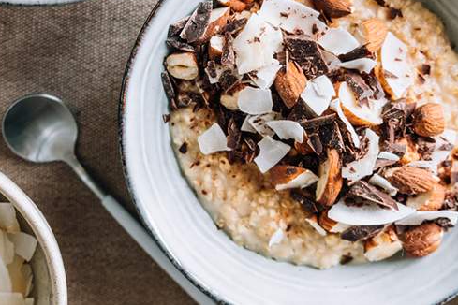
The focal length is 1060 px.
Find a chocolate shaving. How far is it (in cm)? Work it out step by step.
Pixel: (369, 196)
Edge pixels: (349, 189), (397, 205)
Apparent span = sqrt((397 - 349)^2 + (205 - 189)^2) = 51 px
Actual span: about 1.9 cm
Depth = focal length * actual span / apparent span = 1060 * 1.9 / 51 = 39.5 cm
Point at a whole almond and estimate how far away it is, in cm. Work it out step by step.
Pixel: (412, 180)
Edge pixels: (388, 177), (436, 181)
Apparent span = sqrt((436 - 388)^2 + (181 - 177)^2) = 48 px
Actual span: about 1.9 cm
Depth = focal length * actual span / apparent span = 1060 * 1.9 / 48 = 42.0 cm
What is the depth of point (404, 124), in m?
0.41
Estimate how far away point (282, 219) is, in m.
0.42
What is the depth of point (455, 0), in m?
0.43
